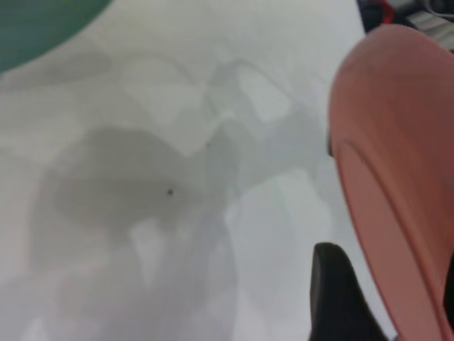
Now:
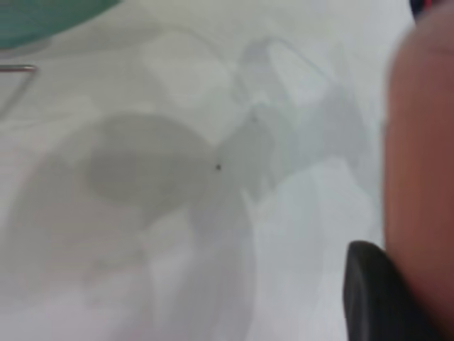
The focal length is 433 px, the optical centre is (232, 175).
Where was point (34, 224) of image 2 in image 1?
out of view
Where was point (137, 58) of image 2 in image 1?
[71, 97]
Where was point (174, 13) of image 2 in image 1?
[108, 54]
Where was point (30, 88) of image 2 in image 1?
out of view
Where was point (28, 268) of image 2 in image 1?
out of view
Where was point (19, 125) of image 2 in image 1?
out of view
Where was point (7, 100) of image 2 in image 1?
out of view
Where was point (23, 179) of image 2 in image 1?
out of view
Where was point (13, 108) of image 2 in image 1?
out of view
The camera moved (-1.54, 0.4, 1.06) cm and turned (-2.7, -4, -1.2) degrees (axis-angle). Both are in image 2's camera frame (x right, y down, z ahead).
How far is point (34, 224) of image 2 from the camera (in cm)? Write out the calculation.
Same point in image 1: out of view, so can't triangulate
Depth: about 14.2 cm
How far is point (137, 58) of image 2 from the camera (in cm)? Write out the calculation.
Same point in image 1: (71, 97)
Lens distortion: small
Corrected for the turn = (71, 97) rotated by (2.7, 4, 1.2) degrees = (105, 75)
Parallax in x = 105 - 137 = -32 px
Pixels from centre = 105 - 232 = -127 px
Depth = (focal length * move right - pixels from centre * move ahead) / parallax = (433 * (-1.54) - (-127) * 1.06) / (-32) = (-666.82 - (-134.62)) / (-32) = -532.2 / (-32) = 16.6 cm
